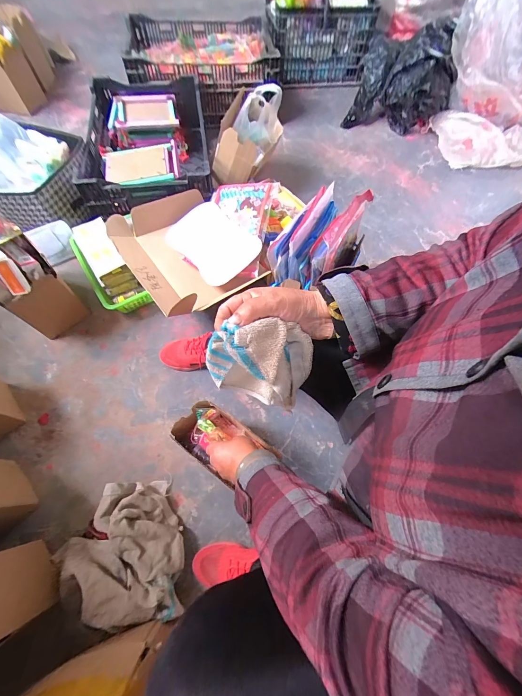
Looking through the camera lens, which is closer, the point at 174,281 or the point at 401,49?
the point at 174,281

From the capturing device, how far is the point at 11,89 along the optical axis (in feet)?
4.465

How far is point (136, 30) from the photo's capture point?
135.0cm

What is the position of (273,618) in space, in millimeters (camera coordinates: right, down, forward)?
(13, 268, 267)

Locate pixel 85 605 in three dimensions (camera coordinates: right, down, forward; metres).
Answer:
(-0.311, 0.459, 0.489)

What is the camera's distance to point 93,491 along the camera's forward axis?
66.3 cm

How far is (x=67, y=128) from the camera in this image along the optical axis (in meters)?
1.332

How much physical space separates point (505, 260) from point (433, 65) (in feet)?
5.098

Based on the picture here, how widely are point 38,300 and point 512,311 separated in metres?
0.899

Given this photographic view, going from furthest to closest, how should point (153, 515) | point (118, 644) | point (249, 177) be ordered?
point (249, 177), point (153, 515), point (118, 644)

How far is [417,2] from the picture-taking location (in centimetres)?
129.9

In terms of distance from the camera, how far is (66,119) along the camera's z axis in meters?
1.296

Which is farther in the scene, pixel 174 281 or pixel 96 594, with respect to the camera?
pixel 174 281

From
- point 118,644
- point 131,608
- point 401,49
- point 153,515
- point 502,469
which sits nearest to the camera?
point 502,469

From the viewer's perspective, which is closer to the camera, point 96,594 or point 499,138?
point 96,594

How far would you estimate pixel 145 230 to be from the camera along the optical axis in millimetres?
896

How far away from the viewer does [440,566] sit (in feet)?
0.431

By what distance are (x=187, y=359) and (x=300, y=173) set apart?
3.237ft

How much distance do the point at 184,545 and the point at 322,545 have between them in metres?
0.497

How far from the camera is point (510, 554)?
11.5 centimetres

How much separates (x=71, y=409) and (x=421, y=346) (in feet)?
2.670

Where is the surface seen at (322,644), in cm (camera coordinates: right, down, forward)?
(4.1, 19.7, 17.8)

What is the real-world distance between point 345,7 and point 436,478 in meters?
1.990
